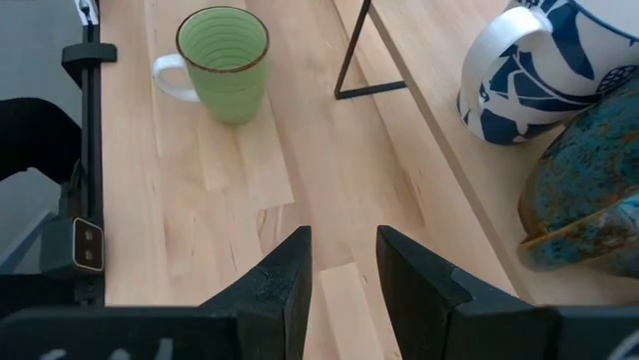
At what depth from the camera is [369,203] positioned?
0.38 m

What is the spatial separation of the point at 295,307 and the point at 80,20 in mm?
553

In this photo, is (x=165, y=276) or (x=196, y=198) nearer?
(x=165, y=276)

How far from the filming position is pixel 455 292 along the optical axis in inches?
2.47

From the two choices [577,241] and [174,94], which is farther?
[174,94]

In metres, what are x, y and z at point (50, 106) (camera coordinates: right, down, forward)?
(-0.324, -0.092, 0.389)

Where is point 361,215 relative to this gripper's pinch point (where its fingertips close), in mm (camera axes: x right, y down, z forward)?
(40, 19, 260)

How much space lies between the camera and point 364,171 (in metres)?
0.39

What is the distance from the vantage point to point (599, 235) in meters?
0.12

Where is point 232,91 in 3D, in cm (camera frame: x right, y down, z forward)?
(-8.6, -9.2, 32.8)

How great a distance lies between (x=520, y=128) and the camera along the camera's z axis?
0.21 meters

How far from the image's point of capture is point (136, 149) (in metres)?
0.37

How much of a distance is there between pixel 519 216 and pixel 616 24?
0.400 feet

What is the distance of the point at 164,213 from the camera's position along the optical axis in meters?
0.34

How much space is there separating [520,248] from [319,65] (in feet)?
1.21

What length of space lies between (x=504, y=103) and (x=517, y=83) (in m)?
0.02

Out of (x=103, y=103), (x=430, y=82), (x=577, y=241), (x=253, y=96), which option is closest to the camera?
(x=577, y=241)

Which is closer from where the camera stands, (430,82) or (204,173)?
(430,82)

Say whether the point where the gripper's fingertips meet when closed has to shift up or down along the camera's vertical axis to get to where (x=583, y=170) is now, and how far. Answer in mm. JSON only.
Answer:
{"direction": "up", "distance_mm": 24}

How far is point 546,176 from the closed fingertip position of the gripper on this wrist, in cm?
15.0

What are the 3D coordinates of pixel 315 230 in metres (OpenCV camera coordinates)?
(-0.002, 0.053, 0.355)

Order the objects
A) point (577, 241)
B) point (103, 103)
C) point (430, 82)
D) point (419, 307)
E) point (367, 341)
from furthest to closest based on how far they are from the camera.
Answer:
point (103, 103) > point (367, 341) > point (430, 82) > point (577, 241) > point (419, 307)

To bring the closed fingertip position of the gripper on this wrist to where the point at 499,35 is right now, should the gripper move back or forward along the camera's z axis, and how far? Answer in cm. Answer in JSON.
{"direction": "forward", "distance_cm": 6.6}

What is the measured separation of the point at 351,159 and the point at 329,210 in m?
0.07

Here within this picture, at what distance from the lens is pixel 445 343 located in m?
0.06

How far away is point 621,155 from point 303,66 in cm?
37.6

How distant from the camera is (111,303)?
0.993ft
